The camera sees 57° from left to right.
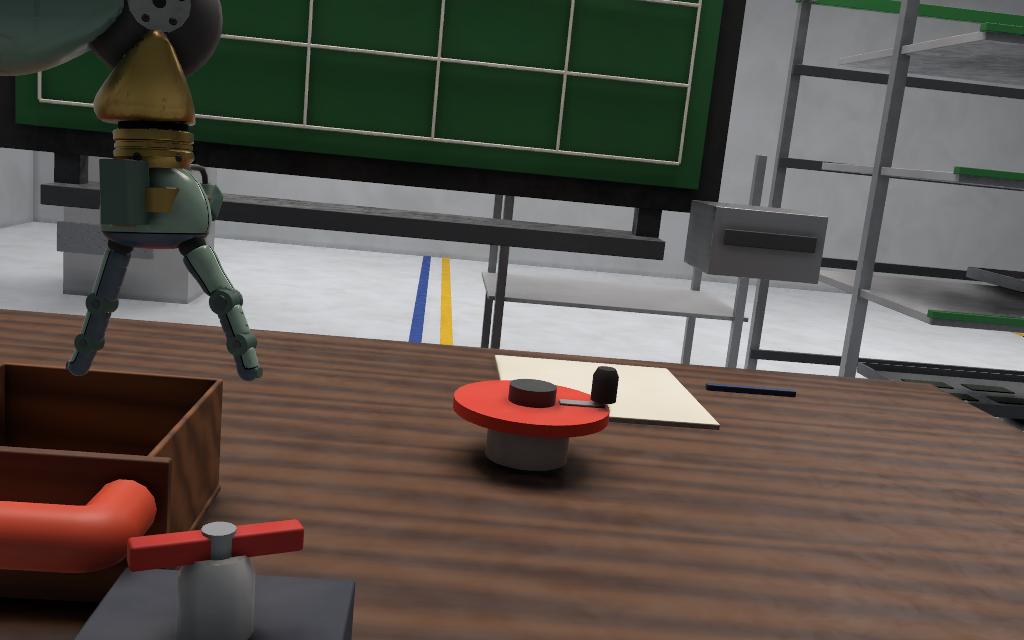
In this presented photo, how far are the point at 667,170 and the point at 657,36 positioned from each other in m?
0.270

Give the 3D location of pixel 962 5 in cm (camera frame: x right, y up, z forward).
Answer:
(408.3, 285.1, 849.5)

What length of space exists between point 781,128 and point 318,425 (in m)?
2.663

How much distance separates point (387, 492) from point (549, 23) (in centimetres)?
125.5

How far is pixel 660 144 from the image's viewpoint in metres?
1.943

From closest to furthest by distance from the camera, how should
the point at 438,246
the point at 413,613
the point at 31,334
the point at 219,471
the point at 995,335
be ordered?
1. the point at 413,613
2. the point at 219,471
3. the point at 31,334
4. the point at 995,335
5. the point at 438,246

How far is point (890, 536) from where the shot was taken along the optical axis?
0.918 meters

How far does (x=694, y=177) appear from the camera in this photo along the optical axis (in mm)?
1962

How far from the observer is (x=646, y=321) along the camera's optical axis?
20.942 feet

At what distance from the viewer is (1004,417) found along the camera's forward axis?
2663 mm

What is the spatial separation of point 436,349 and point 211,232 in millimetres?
4742

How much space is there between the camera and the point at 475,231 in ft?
6.265

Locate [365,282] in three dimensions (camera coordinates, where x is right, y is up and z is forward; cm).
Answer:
(-106.7, 27.3, 682.7)

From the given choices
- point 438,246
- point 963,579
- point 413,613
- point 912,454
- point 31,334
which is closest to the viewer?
point 413,613

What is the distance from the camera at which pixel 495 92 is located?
190.0 centimetres

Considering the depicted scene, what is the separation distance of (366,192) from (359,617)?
314.45 inches

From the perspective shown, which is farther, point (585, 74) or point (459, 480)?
point (585, 74)

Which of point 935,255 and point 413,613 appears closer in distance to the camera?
point 413,613

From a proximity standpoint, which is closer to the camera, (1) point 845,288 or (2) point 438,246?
(1) point 845,288

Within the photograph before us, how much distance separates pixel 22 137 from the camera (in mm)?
1863

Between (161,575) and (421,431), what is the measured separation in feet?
1.773

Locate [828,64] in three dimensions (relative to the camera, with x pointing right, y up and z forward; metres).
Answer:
(2.875, 2.321, 8.513)

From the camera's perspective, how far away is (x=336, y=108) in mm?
1884
